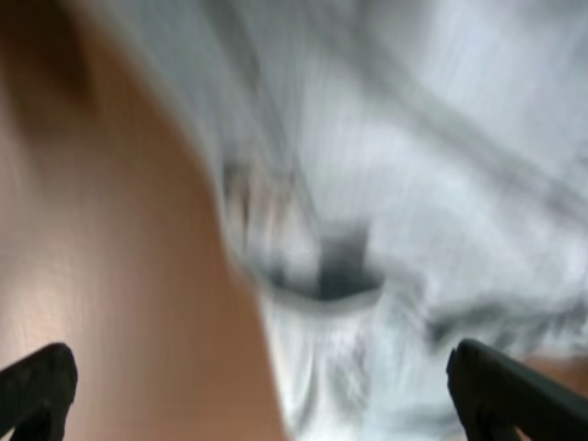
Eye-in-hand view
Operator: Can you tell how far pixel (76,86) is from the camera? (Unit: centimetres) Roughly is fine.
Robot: Roughly 13cm from the viewpoint.
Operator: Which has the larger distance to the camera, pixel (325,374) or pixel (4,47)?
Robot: That's pixel (325,374).
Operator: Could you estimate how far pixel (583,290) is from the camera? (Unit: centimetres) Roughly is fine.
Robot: It's about 39cm away.
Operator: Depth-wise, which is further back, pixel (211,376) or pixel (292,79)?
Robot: pixel (211,376)
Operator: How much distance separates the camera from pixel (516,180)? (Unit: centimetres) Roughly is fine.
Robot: Maybe 26cm.
